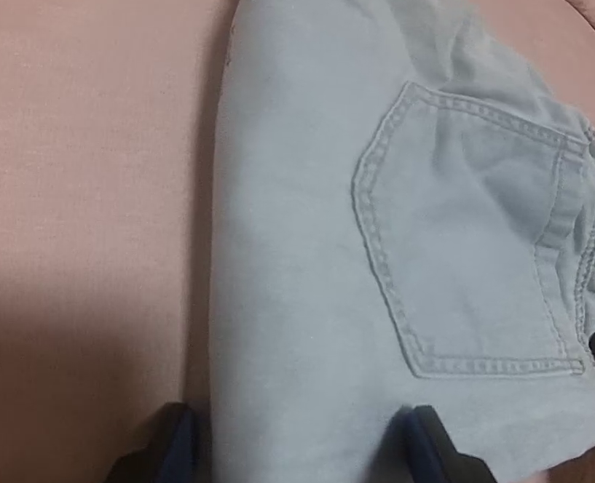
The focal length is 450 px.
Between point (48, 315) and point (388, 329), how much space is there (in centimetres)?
9.2

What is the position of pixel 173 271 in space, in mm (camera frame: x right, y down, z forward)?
(-34, 8, 119)

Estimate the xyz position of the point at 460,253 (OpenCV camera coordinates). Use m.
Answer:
(0.057, 0.003, 0.149)

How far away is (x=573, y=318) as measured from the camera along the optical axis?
0.176 m

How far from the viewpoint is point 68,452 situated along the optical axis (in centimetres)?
8.8

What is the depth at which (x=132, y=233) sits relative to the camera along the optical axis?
117 mm

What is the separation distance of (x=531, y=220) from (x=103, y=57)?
0.573ft

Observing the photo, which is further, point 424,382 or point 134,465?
point 424,382

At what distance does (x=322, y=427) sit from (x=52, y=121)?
11.6 centimetres

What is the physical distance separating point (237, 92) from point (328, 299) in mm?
63

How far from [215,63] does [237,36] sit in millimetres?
27

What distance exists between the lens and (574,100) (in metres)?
0.357

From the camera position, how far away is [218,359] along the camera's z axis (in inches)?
4.01

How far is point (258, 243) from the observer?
10.8 centimetres

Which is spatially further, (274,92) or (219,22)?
(219,22)

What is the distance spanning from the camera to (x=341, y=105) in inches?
5.18

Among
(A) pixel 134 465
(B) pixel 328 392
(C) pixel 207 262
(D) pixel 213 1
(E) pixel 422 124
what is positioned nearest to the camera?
(A) pixel 134 465

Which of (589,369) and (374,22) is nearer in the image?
(374,22)

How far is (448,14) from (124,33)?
0.396 ft

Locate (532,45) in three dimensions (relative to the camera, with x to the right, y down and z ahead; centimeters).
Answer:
(21.7, -19.4, 35.5)

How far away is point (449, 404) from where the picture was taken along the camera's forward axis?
124 mm

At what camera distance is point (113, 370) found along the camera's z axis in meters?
0.101

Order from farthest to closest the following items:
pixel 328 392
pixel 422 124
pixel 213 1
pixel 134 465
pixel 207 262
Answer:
pixel 213 1 > pixel 422 124 > pixel 207 262 > pixel 328 392 > pixel 134 465
